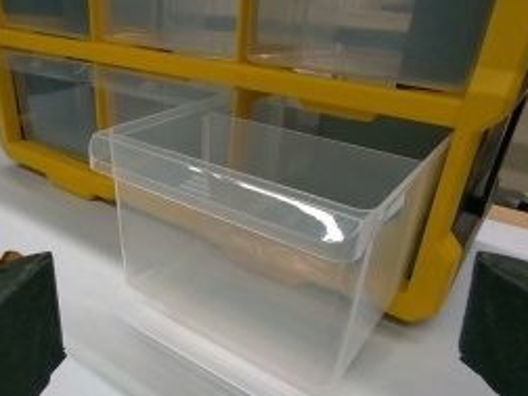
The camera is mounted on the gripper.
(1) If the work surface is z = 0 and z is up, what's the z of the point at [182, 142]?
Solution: approximately 8.4 centimetres
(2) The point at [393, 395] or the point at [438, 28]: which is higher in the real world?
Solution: the point at [438, 28]
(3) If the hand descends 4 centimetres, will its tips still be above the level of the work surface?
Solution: yes
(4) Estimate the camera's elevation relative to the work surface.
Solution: approximately 15.1 centimetres
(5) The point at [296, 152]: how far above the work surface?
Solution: approximately 8.7 centimetres
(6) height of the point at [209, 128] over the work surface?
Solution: approximately 9.0 centimetres
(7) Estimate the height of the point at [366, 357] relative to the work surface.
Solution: approximately 0.0 centimetres
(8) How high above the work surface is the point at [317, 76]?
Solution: approximately 11.7 centimetres
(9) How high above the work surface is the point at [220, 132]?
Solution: approximately 8.9 centimetres
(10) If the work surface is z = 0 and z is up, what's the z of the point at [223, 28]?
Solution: approximately 13.5 centimetres
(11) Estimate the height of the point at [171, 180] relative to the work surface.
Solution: approximately 9.2 centimetres
